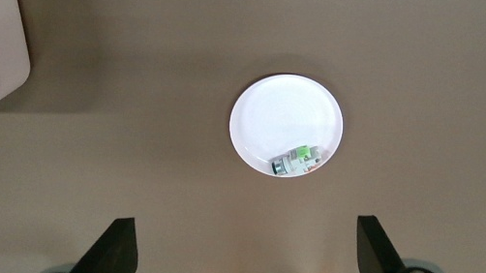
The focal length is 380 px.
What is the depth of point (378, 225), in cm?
13.5
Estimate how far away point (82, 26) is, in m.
0.577
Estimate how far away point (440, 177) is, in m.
0.660
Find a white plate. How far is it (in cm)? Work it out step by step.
Position in the image: (285, 112)
Edge pixels: (230, 134), (340, 111)
Span in pixels = sqrt((340 - 230)^2 + (134 - 111)^2) = 112 px
True span: about 18.4 cm
Distance from the camera = focal length * true span / span in pixels = 380 * 18.4 / 112 = 62.4 cm
